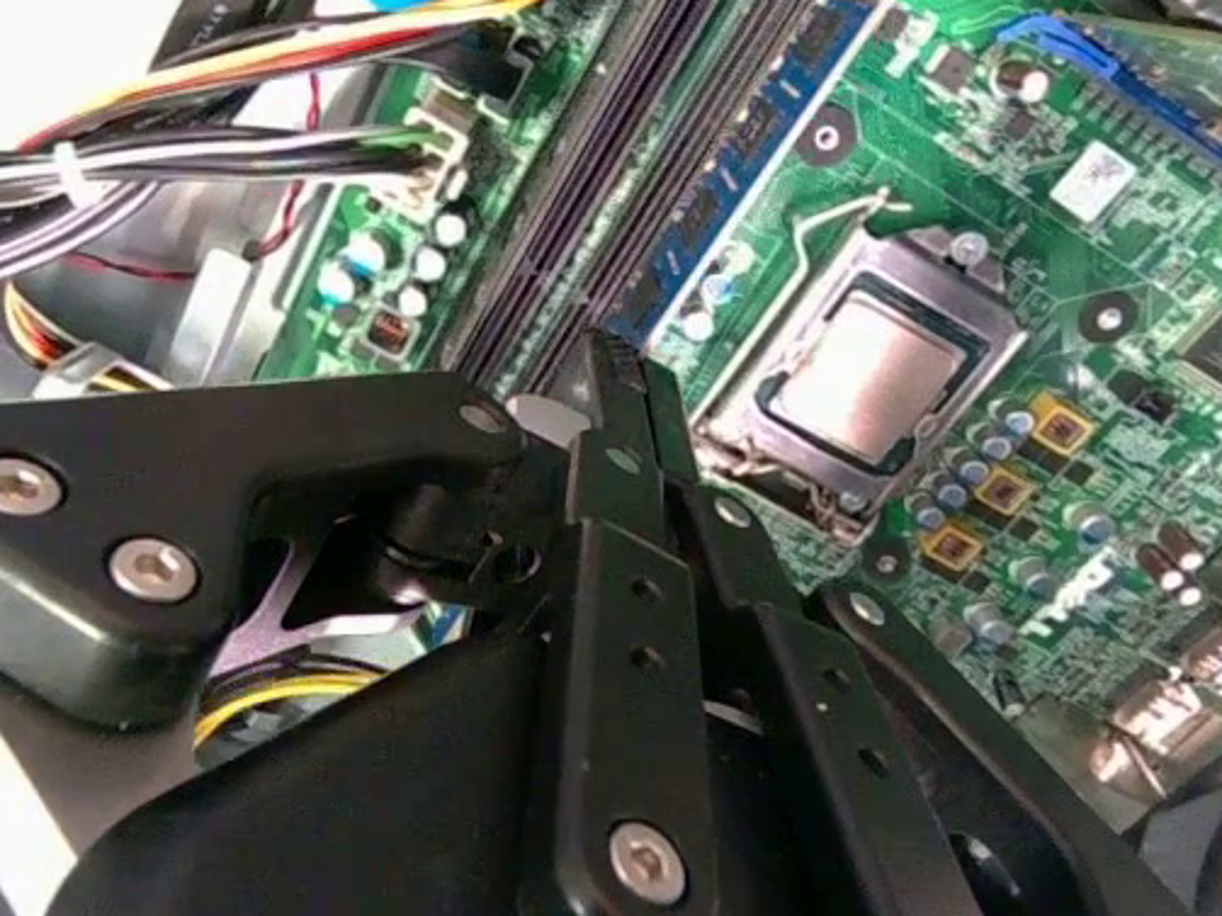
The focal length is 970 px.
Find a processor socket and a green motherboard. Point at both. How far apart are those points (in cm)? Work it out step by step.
Processor socket: pixel (870, 360), depth: about 20.8 cm
Green motherboard: pixel (1087, 530), depth: about 22.8 cm
Offset in the image plane: about 7.0 cm
Depth offset = 22.8 - 20.8 = 2.0 cm
Distance = sqrt(offset in the image plane^2 + depth offset^2) = sqrt(7.0^2 + 2.0^2) = 7.3 cm
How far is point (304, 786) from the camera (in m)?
0.067
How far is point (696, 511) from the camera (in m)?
0.129
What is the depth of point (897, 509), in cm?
23.0
